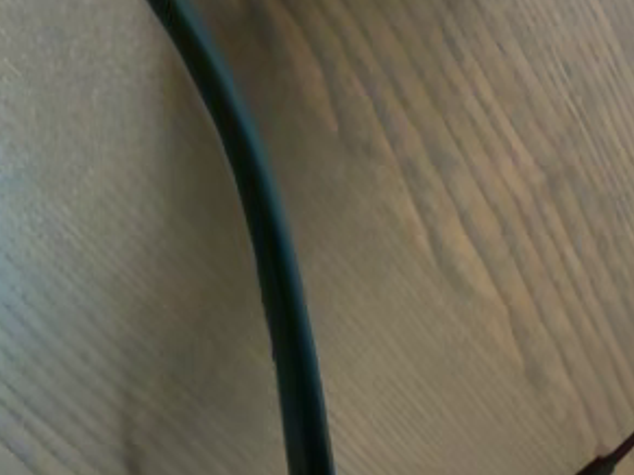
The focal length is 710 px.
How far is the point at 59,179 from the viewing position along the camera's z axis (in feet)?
0.834

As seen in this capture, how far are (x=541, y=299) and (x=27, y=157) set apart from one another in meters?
0.248

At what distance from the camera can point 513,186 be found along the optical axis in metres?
0.338

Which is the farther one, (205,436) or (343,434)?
(343,434)

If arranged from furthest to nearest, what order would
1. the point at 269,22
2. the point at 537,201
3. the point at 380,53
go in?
1. the point at 537,201
2. the point at 380,53
3. the point at 269,22

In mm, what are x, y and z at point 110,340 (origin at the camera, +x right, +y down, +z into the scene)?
(-80, 40, 271)

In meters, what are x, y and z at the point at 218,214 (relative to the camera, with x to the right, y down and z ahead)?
(-0.039, -0.009, 0.281)

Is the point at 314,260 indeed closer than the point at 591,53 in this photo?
Yes

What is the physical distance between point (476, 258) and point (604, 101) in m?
0.101

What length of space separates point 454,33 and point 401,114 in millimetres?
42

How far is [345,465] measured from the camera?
326mm

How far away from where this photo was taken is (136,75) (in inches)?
10.21

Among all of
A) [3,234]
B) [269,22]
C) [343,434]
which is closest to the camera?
[3,234]

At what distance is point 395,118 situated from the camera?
306mm

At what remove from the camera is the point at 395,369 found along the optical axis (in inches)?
12.92

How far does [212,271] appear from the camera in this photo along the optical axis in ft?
0.932

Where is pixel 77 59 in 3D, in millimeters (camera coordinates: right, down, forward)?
(-84, -62, 251)

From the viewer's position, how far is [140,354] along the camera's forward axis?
10.92 inches

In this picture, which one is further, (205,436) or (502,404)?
(502,404)

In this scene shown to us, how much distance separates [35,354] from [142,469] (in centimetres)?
6.7

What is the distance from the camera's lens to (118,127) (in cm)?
26.0

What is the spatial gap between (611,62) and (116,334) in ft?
0.863
